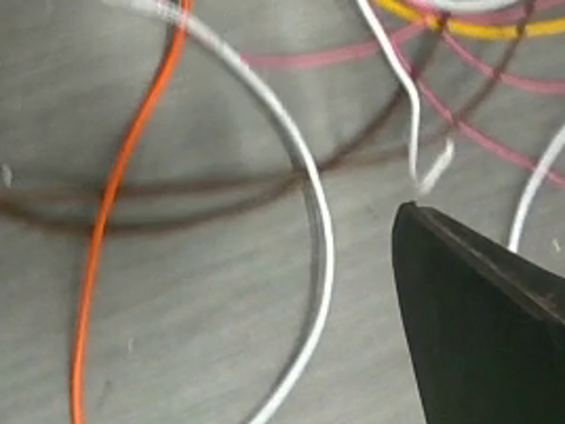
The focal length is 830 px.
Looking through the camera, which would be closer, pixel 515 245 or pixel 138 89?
pixel 138 89

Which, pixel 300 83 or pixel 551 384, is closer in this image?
pixel 551 384

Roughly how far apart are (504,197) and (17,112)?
0.407ft

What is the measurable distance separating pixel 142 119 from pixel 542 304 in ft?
0.330

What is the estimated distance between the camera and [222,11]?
17.6 cm

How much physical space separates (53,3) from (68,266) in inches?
2.25

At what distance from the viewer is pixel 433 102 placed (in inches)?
7.95

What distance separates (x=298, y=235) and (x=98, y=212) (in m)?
0.049

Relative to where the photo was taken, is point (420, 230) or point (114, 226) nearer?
point (420, 230)

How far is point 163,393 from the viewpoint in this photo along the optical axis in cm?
19.8

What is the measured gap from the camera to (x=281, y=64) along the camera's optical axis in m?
0.185

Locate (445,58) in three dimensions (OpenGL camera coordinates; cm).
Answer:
(3.9, 3.7, -20.0)

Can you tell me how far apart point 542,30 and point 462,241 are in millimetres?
103

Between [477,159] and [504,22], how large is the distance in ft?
0.113

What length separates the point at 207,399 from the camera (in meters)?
0.203

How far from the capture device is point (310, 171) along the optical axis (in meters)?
0.193

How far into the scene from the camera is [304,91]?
18.9cm

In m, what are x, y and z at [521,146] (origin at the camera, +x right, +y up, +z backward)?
(0.060, 0.017, -0.216)

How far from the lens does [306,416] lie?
215 mm

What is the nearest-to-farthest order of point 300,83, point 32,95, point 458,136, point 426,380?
1. point 426,380
2. point 32,95
3. point 300,83
4. point 458,136

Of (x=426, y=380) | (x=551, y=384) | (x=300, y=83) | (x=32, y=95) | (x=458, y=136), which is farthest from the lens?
(x=458, y=136)

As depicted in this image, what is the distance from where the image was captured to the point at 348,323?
0.696 ft

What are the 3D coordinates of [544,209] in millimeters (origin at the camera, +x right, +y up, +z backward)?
(68, 1, -225)
